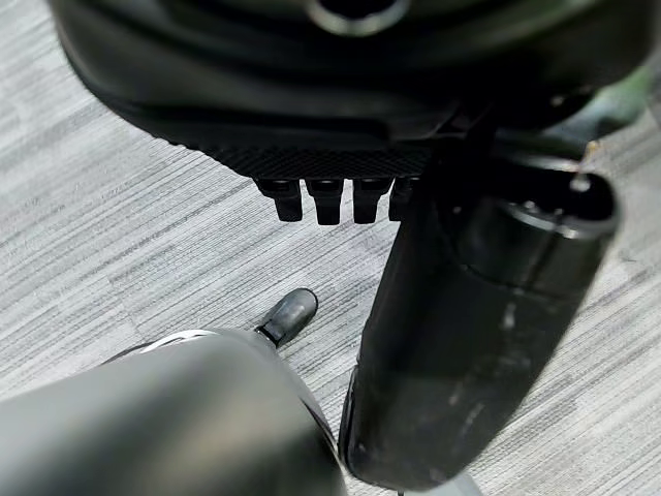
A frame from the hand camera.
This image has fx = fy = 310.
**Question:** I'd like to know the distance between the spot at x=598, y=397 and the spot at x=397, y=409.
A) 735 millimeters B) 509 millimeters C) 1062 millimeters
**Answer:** A)

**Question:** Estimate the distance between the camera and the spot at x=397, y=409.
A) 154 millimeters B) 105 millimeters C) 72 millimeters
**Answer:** C)

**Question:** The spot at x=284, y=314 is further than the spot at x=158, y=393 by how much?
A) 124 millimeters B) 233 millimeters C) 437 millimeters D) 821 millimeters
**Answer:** C)

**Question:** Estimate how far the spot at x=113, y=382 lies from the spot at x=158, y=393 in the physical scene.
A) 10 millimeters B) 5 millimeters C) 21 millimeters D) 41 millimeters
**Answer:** C)

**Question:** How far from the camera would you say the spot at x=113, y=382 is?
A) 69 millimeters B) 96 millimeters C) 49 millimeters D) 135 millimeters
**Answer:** D)

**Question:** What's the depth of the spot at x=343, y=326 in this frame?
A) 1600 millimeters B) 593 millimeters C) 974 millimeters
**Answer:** B)

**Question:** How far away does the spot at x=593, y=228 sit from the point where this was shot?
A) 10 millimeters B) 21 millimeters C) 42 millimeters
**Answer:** C)

